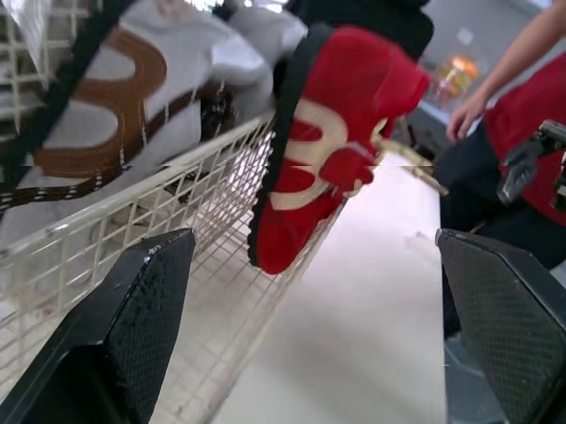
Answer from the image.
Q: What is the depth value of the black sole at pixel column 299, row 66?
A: It's about 6.9 inches away.
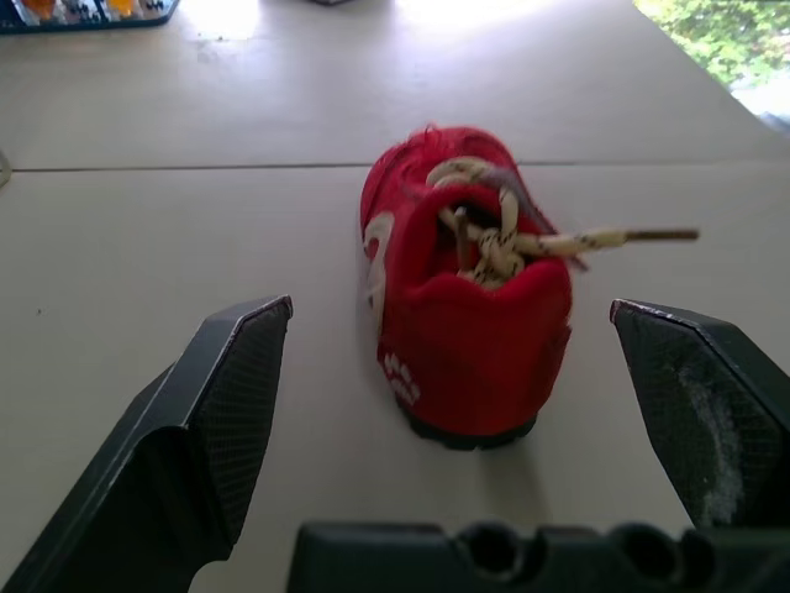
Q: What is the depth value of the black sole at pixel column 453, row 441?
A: It's about 6.0 inches away.
